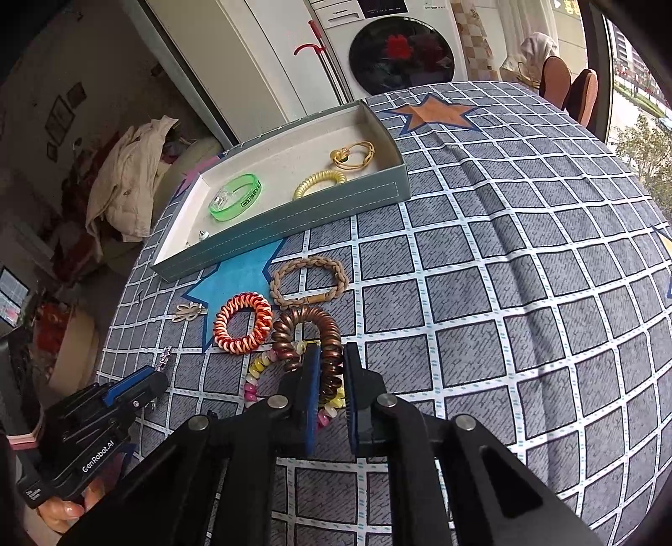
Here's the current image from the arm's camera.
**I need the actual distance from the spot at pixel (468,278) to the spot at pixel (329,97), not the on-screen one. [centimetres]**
I get 132.4 centimetres.

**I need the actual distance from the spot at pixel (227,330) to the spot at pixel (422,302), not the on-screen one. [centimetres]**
I get 15.3 centimetres.

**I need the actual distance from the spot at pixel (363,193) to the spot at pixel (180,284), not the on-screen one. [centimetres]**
I get 22.4 centimetres.

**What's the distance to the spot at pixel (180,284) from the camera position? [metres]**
That's 0.266 metres.

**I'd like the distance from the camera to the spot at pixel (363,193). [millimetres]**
It's roughly 197 millimetres from the lens.

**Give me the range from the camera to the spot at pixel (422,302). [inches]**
It's roughly 6.1 inches from the lens.

